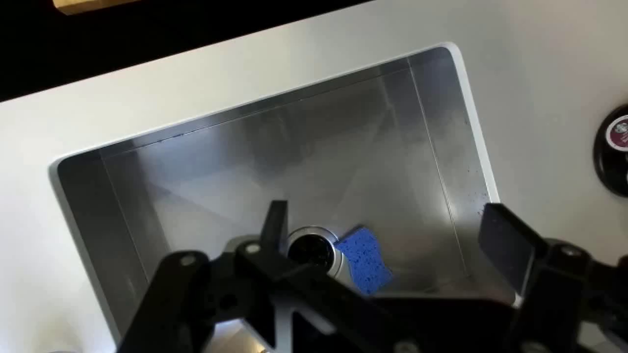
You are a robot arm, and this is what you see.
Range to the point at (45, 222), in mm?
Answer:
It's 441 mm away.
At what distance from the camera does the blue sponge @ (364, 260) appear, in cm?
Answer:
66.3 cm, roughly.
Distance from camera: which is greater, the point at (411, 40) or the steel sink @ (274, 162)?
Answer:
I'd go with the steel sink @ (274, 162).
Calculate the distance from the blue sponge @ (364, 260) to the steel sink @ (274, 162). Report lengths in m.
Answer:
That's roughly 0.244 m.
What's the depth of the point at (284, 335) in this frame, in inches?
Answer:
Its depth is about 3.9 in.
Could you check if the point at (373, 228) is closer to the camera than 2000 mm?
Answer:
yes
